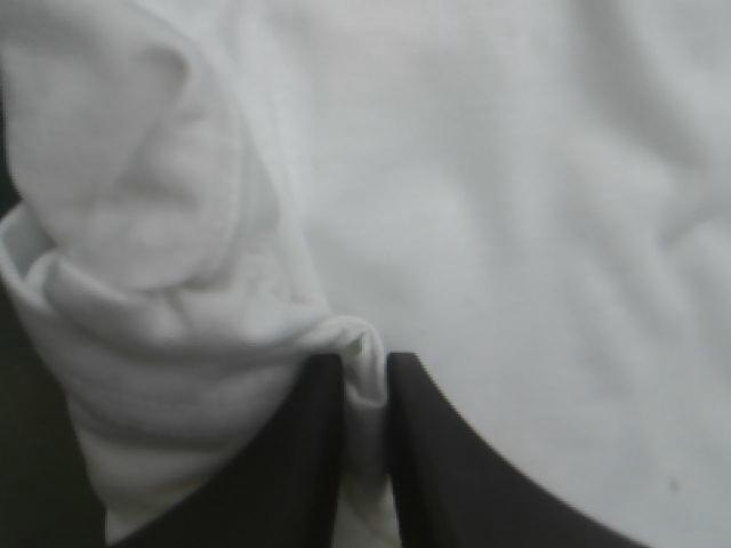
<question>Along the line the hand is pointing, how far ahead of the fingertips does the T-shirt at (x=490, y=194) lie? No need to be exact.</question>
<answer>About 3 cm.</answer>
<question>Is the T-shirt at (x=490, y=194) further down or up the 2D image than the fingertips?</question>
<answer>Up.</answer>
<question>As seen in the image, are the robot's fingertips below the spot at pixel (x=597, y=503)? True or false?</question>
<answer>False.</answer>
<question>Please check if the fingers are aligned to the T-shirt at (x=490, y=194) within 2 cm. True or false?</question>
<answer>False.</answer>
